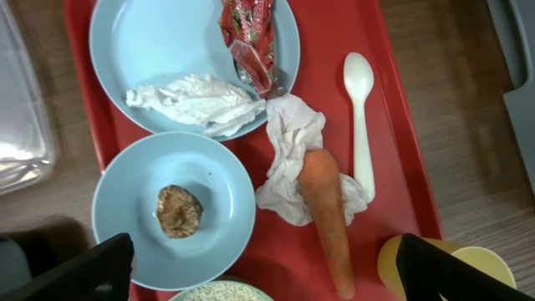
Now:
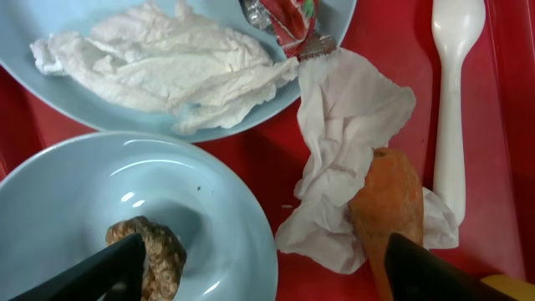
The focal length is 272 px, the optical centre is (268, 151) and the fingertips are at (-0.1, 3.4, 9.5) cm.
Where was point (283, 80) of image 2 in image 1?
[259, 110]
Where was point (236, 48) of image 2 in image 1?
[233, 94]
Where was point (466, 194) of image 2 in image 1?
[374, 180]
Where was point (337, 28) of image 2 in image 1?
[288, 83]
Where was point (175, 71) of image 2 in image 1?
[203, 105]
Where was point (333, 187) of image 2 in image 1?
[287, 169]
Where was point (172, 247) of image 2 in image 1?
[196, 201]
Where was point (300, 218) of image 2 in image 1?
[270, 186]
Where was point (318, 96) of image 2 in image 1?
[278, 119]
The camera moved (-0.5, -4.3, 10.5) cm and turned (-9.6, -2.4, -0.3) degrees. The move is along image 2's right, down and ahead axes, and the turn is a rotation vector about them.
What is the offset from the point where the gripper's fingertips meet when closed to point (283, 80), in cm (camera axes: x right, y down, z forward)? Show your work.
Same point in image 1: (259, 110)
Lens distortion: small
With the camera's turn undone = (259, 110) rotated by (9.6, 2.4, 0.3) degrees = (271, 62)
Shift in y = 62 - 80 = -18 px
Pixels from centre = 62 - 151 = -89 px
Depth = (focal length * move down - pixels from centre * move ahead) / shift = (272 * (-4.3) - (-89) * 10.5) / (-18) = (-1169.6 - (-934.5)) / (-18) = -235.1 / (-18) = 13.1 cm
Right of the camera = (x - centre x) * depth / focal length = (283 - 268) * 13.1 / 272 = 0.7 cm
Down from the camera = (y - centre y) * depth / focal length = (80 - 151) * 13.1 / 272 = -3.4 cm
From the fingertips = (right, down, depth) - fingertips = (0.7, -3.4, 13.1) - (-0.1, 3.4, 9.5) = (0.8, -6.8, 3.6) cm
Is that point where the fingertips would close? no
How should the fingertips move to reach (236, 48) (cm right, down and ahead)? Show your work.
Same point in image 1: (233, 94)
Lens distortion: small
With the camera's turn undone = (233, 94) rotated by (9.6, 2.4, 0.3) degrees = (243, 44)
Shift in x = 243 - 236 = 7 px, too small to triangulate
Estimated depth ~ 12.3 cm
Right of the camera = (x - centre x) * depth / focal length = (236 - 268) * 12.3 / 272 = -1.4 cm
Down from the camera = (y - centre y) * depth / focal length = (48 - 151) * 12.3 / 272 = -4.7 cm
From the fingertips = (right, down, depth) - fingertips = (-1.4, -4.7, 12.3) - (-0.1, 3.4, 9.5) = (-1.3, -8.1, 2.8) cm
Is that point where the fingertips would close? no
